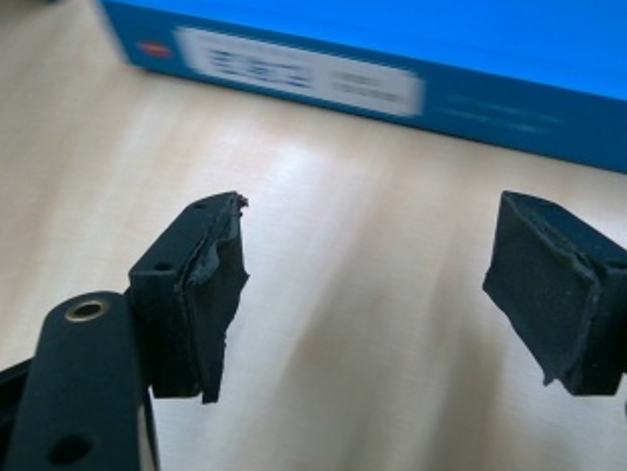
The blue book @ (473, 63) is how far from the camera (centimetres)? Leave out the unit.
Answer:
11.7
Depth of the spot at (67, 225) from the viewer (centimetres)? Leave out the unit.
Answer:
15.6
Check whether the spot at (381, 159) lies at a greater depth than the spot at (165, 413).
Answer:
yes
